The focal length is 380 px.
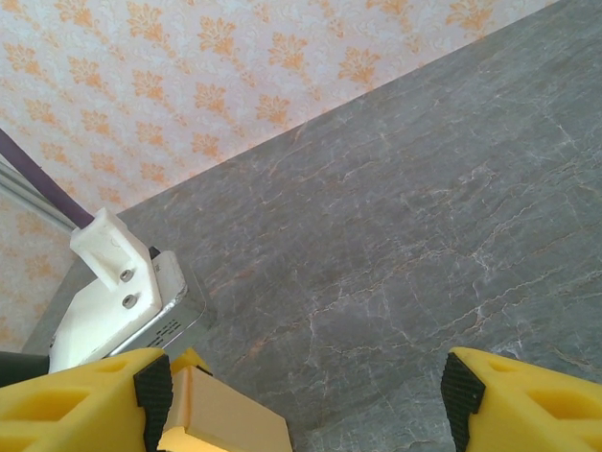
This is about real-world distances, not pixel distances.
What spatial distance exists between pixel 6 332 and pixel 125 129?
443mm

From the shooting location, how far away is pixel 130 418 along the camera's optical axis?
74 mm

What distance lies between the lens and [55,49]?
0.53 metres

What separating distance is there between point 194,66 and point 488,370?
1.790 ft

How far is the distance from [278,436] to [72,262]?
75.2 cm

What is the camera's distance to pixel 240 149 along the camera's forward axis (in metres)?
0.62

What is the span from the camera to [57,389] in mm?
70

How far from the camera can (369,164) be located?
1.355 feet

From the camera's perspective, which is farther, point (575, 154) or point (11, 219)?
point (11, 219)

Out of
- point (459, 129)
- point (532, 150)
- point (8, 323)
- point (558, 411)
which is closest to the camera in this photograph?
point (558, 411)

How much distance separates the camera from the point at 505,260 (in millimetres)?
263

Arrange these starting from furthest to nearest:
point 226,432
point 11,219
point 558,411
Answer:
point 11,219 → point 226,432 → point 558,411

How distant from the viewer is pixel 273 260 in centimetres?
40.7

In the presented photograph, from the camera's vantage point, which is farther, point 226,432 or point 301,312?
point 301,312

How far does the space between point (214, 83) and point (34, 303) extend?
582mm

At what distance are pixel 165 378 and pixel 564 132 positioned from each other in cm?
33.9

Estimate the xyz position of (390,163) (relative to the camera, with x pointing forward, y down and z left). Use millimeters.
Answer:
(394, -66, -95)

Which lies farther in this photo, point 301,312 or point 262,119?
point 262,119

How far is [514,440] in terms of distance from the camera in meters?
0.06

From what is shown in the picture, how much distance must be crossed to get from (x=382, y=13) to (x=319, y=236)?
0.27 meters

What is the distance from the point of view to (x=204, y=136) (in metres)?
0.61

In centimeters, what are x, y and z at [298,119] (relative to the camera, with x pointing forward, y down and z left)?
(56.3, -16.0, 0.4)

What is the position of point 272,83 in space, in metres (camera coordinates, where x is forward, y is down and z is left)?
(0.524, -0.199, 0.040)
